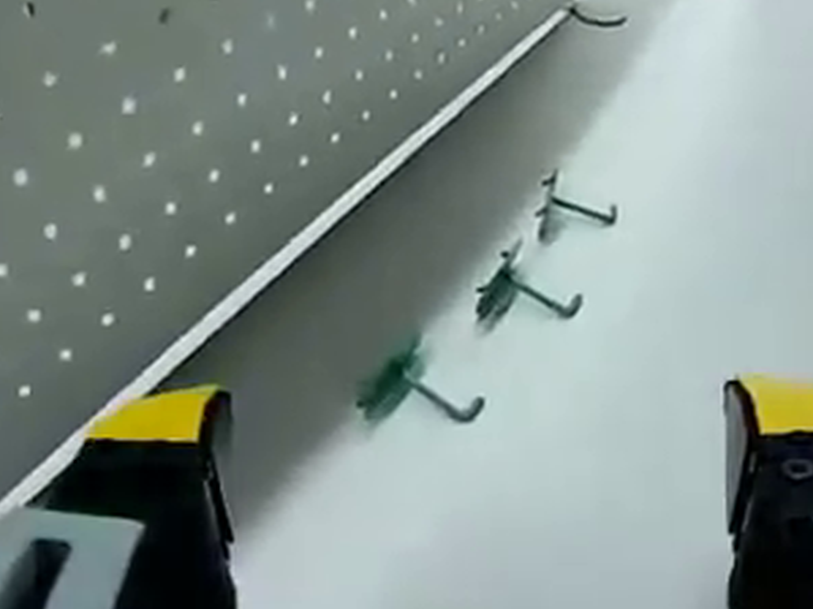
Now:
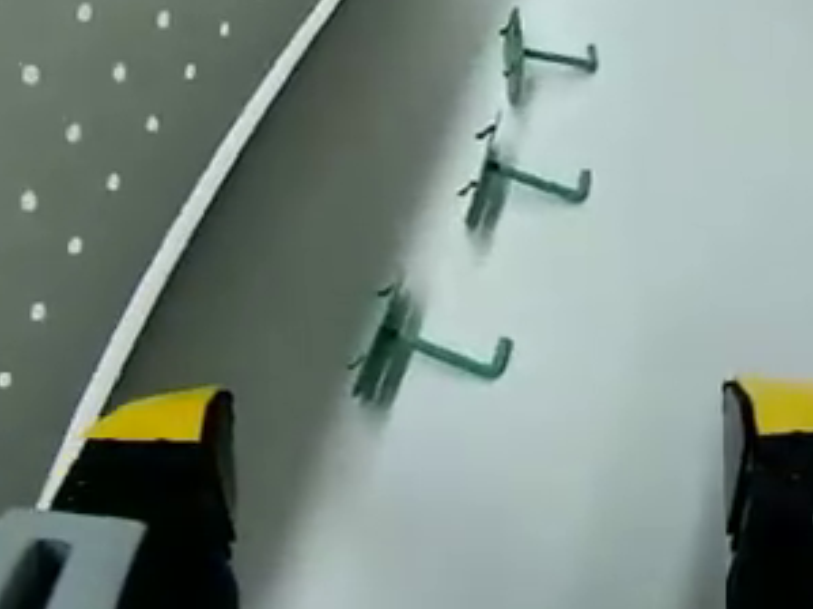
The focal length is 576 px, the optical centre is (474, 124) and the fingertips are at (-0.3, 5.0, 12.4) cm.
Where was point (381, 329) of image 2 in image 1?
[391, 362]
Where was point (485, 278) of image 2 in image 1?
[483, 353]
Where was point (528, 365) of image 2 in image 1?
[503, 420]
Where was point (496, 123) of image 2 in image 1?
[517, 248]
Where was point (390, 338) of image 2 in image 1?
[396, 374]
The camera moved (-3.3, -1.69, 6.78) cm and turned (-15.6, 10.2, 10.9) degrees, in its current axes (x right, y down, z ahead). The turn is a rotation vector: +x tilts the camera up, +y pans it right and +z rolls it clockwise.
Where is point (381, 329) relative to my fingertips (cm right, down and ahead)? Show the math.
Same point in image 1: (391, 362)
Lens distortion: too large to triangulate
Depth by eye ≈ 17.2 cm
Right of the camera ≈ -2.9 cm
Down from the camera ≈ 6.5 cm
Offset = (right, down, depth) - fingertips = (-2.9, 6.5, 17.2) - (-0.3, 5.0, 12.4) = (-2.6, 1.5, 4.8) cm
Would closing now pinch that exact spot? no
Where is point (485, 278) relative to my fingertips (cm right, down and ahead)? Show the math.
Same point in image 1: (483, 353)
Lens distortion: too large to triangulate
Depth by eye ≈ 19.5 cm
Right of the camera ≈ 0.4 cm
Down from the camera ≈ 5.4 cm
Offset = (right, down, depth) - fingertips = (0.4, 5.4, 19.5) - (-0.3, 5.0, 12.4) = (0.7, 0.4, 7.1) cm
Would closing now pinch that exact spot? no
